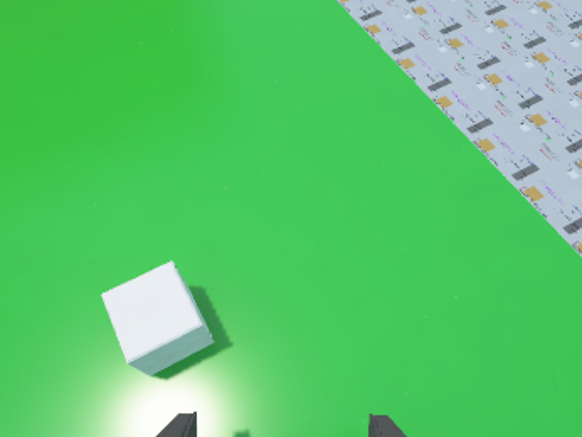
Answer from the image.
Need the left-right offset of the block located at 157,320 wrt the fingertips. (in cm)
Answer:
6.7 centimeters to the left.
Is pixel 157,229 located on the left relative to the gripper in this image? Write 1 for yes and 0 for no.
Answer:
1
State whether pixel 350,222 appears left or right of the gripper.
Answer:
Right.
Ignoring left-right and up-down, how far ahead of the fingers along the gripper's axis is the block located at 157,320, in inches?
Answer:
1.7 inches.
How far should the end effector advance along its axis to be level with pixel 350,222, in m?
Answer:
0.120 meters.
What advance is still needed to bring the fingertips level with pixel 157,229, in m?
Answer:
0.120 meters.
